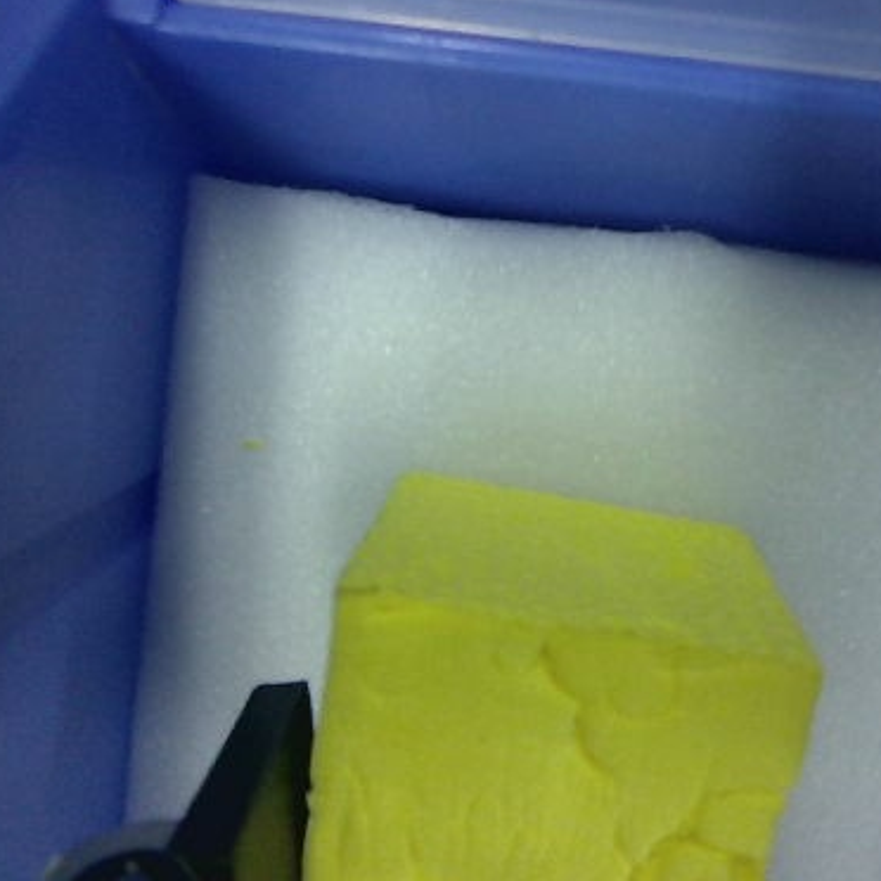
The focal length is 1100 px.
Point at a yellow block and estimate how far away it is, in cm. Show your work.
Position in the image: (571, 685)
Endpoints: (331, 672), (806, 742)
Size in the image = sqrt((806 - 331)^2 + (742 - 672)^2) = 480 px
Physical size: about 5.6 cm
Depth = focal length * physical size / size in the image = 1100 * 5.6 / 480 = 12.8 cm
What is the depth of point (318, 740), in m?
0.129
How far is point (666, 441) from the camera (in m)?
0.187
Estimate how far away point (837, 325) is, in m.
0.185
